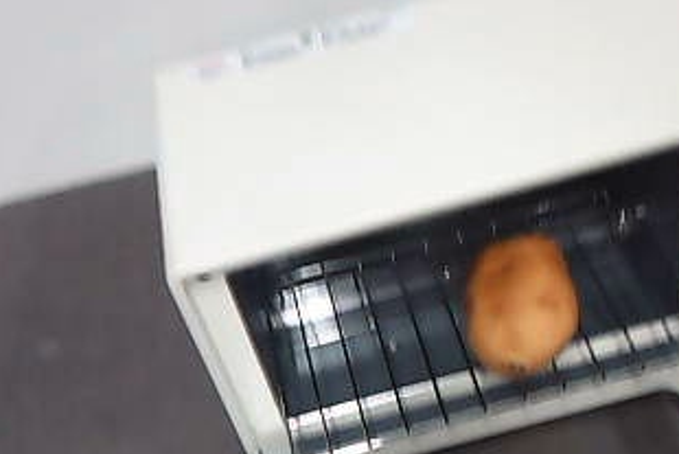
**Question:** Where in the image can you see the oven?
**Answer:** (502, 73)

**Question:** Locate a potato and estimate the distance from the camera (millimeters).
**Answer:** (522, 303), 535 mm

